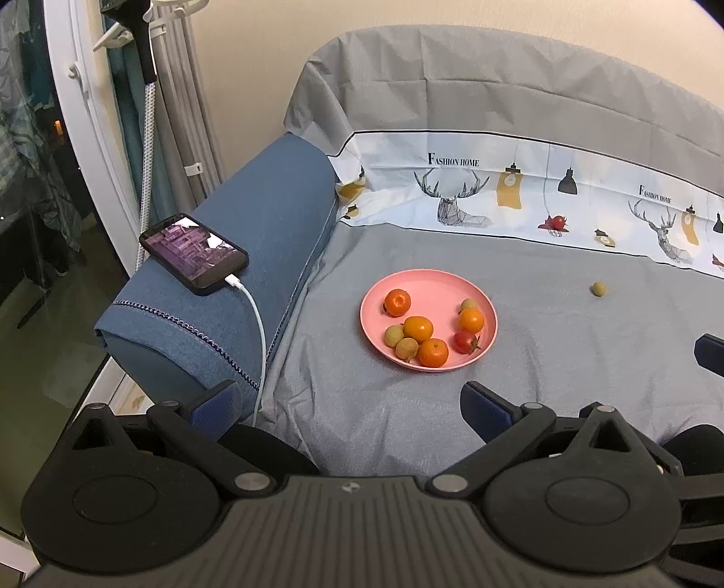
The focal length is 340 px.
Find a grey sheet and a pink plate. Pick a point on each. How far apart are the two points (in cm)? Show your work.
Grey sheet: pixel (363, 415), depth ≈ 38.6 cm
Pink plate: pixel (438, 292), depth ≈ 52.9 cm
Gap in the image plane ≈ 19.5 cm
Depth gap = 52.9 - 38.6 = 14.3 cm
Total distance = sqrt(gap in the image plane^2 + depth gap^2) = sqrt(19.5^2 + 14.3^2) = 24.2 cm
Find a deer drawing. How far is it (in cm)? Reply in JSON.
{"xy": [451, 215], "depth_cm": 71.0}
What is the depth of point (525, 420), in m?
0.085
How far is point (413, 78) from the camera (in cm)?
64.0
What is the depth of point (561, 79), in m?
0.562
